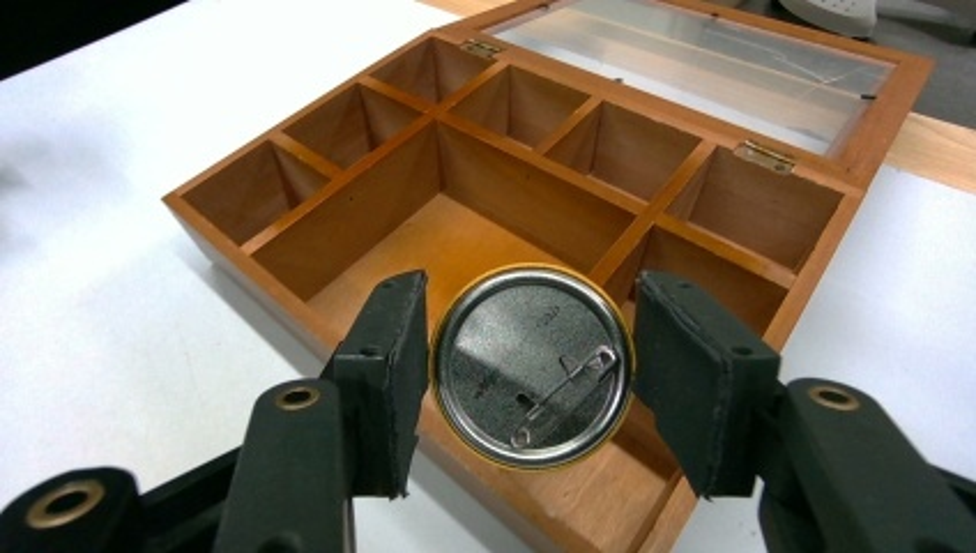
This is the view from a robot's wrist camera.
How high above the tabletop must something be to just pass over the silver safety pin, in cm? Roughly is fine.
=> Approximately 11 cm.
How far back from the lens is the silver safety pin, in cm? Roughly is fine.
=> Approximately 11 cm.
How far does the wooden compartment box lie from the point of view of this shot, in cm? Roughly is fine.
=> Approximately 32 cm.
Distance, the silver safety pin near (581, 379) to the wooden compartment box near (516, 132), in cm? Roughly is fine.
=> Approximately 24 cm.
